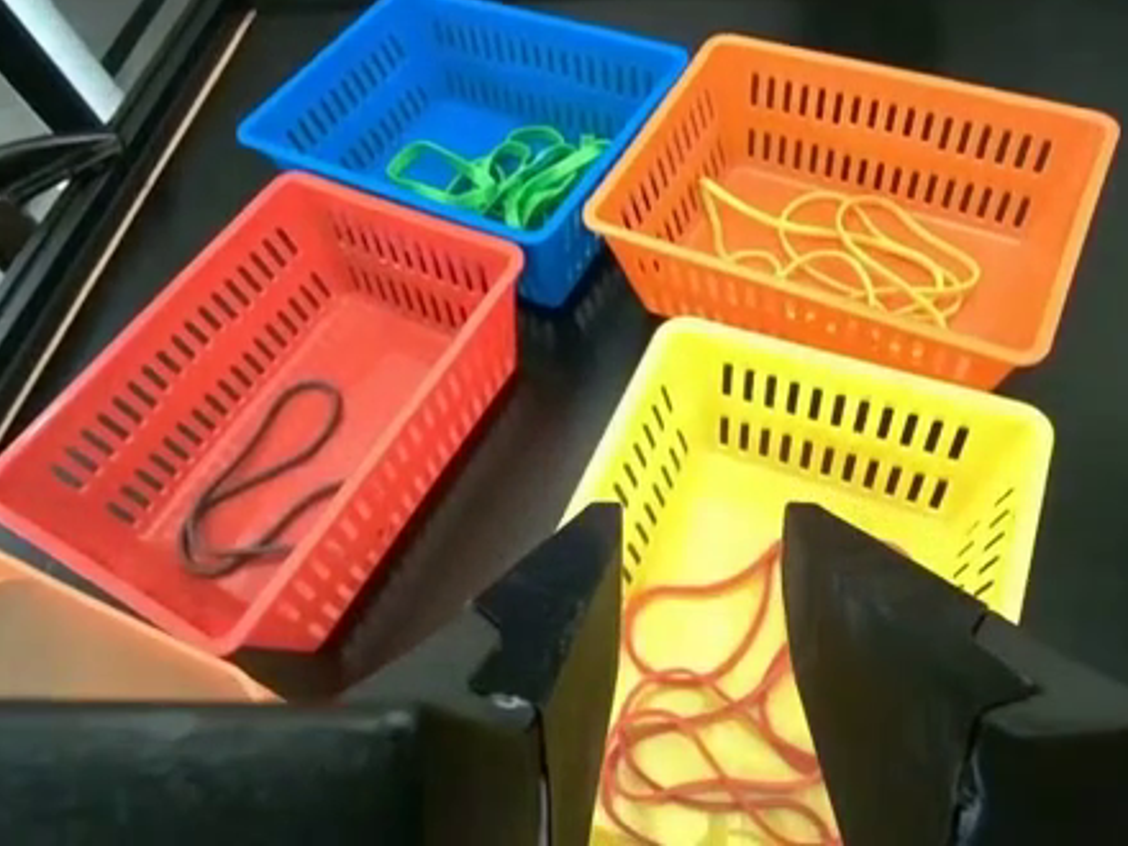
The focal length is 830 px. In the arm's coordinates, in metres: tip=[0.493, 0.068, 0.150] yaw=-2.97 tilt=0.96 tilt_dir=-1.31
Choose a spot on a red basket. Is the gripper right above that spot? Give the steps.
Red basket: at (244, 424)
Where the gripper would land: (744, 766)
Gap right in the image ≈ -0.181 m
Gap up in the image ≈ 0.126 m
Image right, in the arm's axes = (cos(yaw), sin(yaw)) = (cos(-2.97), sin(-2.97)) = (-0.985, -0.171)
Image up, in the arm's axes = (-sin(yaw), cos(yaw)) = (0.171, -0.985)
Move = gap right * image right + gap up * image up = -0.181 * (-0.985, -0.171) + 0.126 * (0.171, -0.985) = (0.200, -0.093) m
Goal = tip + move = (0.493, 0.068) + (0.200, -0.093) = (0.693, -0.025) m
Length of the move = sqrt(0.200^2 + (-0.093)^2) = 0.221 m
Lined up (within 0.02 m)? 0.221 >= 0.02, so no
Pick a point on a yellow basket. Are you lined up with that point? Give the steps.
Yellow basket: at (834, 478)
Where the gripper would land: (744, 766)
Gap right in the image ≈ 0.036 m
Gap up in the image ≈ 0.085 m
Image right, in the arm's axes = (cos(yaw), sin(yaw)) = (cos(-2.97), sin(-2.97)) = (-0.985, -0.171)
Image up, in the arm's axes = (-sin(yaw), cos(yaw)) = (0.171, -0.985)
Move = gap right * image right + gap up * image up = 0.036 * (-0.985, -0.171) + 0.085 * (0.171, -0.985) = (-0.021, -0.090) m
Goal = tip + move = (0.493, 0.068) + (-0.021, -0.090) = (0.472, -0.022) m
Length of the move = sqrt((-0.021)^2 + (-0.090)^2) = 0.092 m
Lined up (within 0.02 m)? 0.092 >= 0.02, so no
